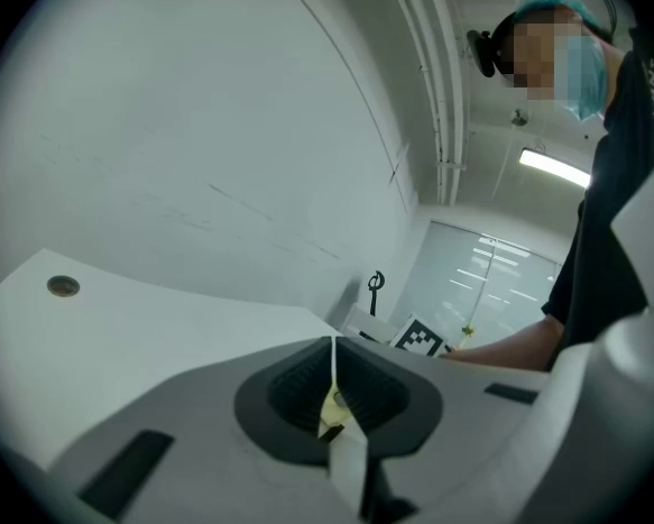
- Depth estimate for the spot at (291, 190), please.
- approx. 0.79 meters
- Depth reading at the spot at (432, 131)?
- approx. 1.89 meters
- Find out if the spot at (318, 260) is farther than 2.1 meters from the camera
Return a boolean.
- false
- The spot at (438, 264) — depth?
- approx. 2.15 meters
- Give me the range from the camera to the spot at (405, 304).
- approx. 2.28 meters
